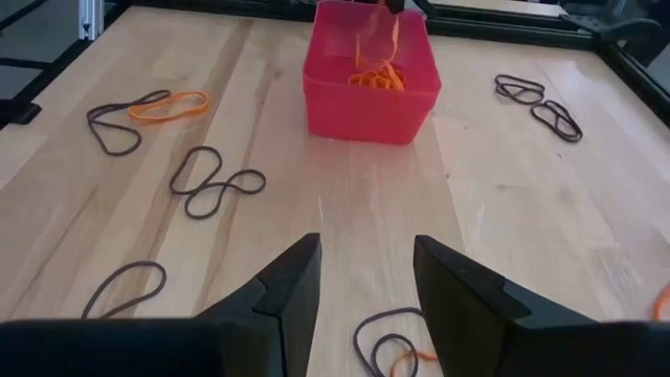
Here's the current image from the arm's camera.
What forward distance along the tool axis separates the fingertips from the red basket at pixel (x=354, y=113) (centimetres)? Roughly 22.6 cm.
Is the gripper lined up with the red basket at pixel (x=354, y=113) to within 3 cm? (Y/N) Y
